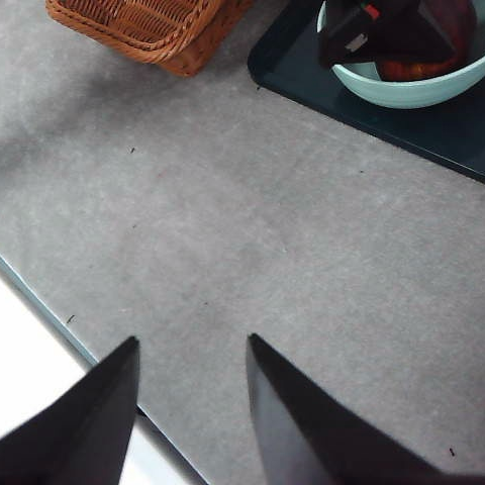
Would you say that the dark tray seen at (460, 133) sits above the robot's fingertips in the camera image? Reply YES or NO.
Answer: YES.
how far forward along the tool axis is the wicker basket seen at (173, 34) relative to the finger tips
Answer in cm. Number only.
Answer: 28.3
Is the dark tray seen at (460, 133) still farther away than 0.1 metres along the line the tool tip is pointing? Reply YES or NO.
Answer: YES.
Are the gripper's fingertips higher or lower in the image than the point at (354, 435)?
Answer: Higher.
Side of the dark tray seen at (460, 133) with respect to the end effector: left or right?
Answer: right
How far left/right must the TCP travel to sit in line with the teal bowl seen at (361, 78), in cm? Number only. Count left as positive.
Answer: -10.3
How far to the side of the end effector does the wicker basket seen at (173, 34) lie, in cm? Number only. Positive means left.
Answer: 1.4
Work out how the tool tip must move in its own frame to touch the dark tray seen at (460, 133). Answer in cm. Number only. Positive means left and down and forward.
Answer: [-17.6, -2.9, 20.1]
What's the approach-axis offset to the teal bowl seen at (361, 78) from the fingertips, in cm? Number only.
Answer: 19.0
